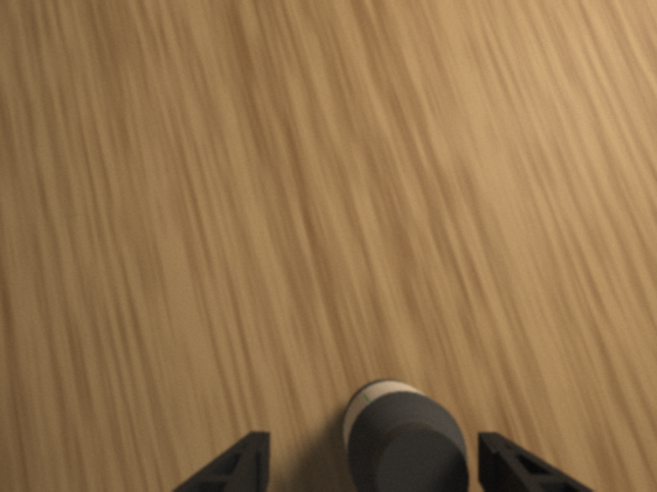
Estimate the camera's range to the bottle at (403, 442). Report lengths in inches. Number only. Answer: 5.8
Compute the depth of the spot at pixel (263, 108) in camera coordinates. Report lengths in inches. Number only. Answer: 10.8
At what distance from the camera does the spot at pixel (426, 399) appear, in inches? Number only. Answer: 7.0
